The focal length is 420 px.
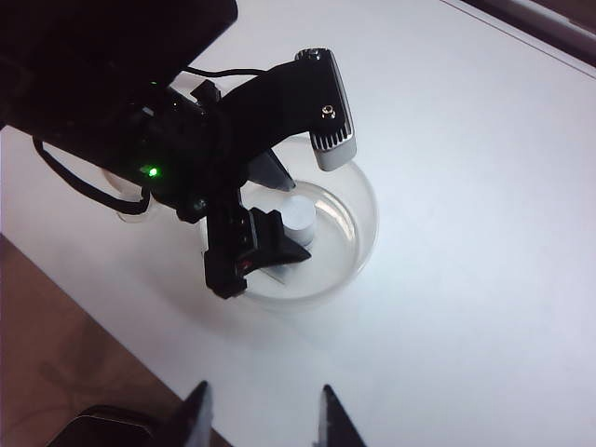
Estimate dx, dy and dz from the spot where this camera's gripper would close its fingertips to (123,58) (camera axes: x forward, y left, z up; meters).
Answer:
(0.071, 0.062, 0.101)

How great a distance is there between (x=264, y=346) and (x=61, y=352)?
38.52 inches

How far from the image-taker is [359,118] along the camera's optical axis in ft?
1.59

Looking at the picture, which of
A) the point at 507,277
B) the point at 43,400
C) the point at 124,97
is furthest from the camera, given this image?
the point at 43,400

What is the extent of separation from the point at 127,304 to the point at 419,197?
312mm

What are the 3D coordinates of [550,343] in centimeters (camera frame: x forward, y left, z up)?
(38.5, -22.4, -11.0)

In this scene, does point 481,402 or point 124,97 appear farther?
point 481,402

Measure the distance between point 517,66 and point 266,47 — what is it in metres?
0.30

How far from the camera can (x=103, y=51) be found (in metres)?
0.16

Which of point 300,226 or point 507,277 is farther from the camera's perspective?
point 507,277

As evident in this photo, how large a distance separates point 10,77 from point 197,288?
280mm

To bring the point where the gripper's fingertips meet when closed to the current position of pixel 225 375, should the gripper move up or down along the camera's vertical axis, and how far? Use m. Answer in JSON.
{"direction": "down", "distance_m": 0.101}

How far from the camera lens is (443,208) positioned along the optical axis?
43.8cm

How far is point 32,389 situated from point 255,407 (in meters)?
1.02

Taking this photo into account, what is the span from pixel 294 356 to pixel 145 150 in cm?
24.3

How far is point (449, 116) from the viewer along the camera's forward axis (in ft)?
1.58

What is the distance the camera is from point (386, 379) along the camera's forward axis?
1.237 feet

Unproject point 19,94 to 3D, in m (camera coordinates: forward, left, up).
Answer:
(0.166, 0.111, 0.050)

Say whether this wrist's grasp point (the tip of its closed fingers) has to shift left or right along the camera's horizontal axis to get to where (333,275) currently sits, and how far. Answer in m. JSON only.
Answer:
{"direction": "right", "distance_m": 0.039}

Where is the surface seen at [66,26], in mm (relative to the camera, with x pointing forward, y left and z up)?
(155, 86, 71)

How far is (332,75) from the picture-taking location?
9.00 inches

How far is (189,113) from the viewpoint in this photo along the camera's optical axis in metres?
0.24

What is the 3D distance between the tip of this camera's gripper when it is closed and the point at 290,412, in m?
0.30

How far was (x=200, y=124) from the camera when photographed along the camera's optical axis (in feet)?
0.79

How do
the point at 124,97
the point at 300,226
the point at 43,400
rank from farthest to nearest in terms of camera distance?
the point at 43,400 > the point at 300,226 > the point at 124,97

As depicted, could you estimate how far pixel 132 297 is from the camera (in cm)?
41.2
